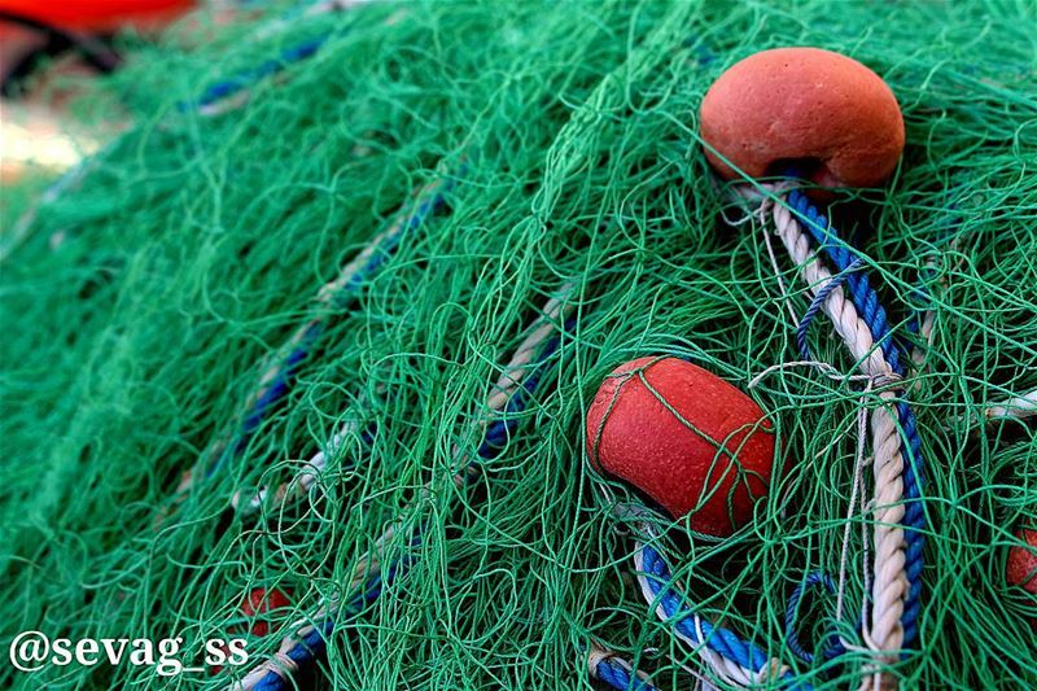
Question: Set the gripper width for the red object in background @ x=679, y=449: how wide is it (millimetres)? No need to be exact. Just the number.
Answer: 60

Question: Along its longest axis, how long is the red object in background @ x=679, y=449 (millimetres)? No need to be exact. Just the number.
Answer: 86

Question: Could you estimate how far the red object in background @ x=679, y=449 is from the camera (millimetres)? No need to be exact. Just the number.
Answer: 579

